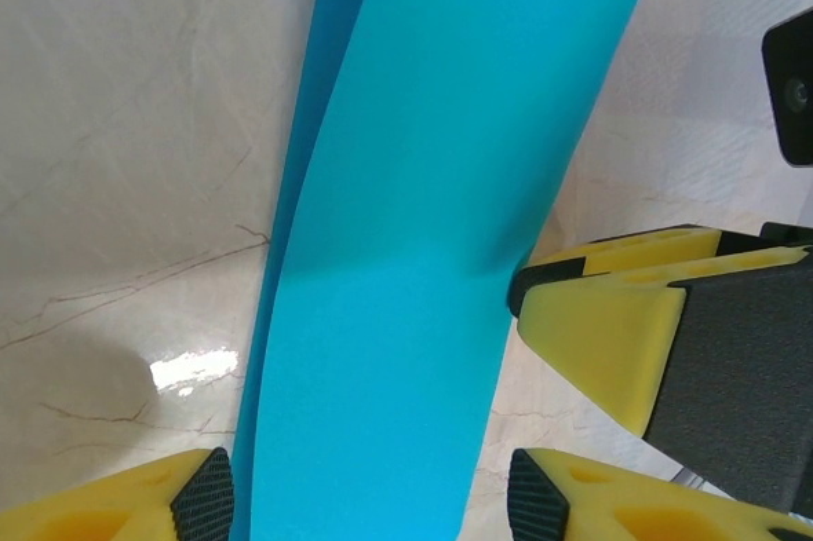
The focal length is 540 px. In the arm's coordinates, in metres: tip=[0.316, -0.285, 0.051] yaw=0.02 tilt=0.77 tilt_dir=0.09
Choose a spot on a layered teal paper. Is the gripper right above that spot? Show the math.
Layered teal paper: at (447, 97)
Going straight down, the gripper lands at: (263, 397)
Offset right in the picture ~ 0.048 m
Offset up in the picture ~ 0.058 m
Picture right, in the arm's axes = (cos(yaw), sin(yaw)) = (cos(0.02), sin(0.02)) = (1.000, 0.020)
Picture up, in the arm's axes = (-sin(yaw), cos(yaw)) = (-0.020, 1.000)
Move = offset right * picture right + offset up * picture up = 0.048 * (1.000, 0.020) + 0.058 * (-0.020, 1.000) = (0.047, 0.059) m
Goal = tip + move = (0.316, -0.285) + (0.047, 0.059) = (0.363, -0.226) m
Length of the move = sqrt(0.047**2 + 0.059**2) = 0.075 m
Lined up (within 0.02 m)? 0.075 >= 0.02, so no
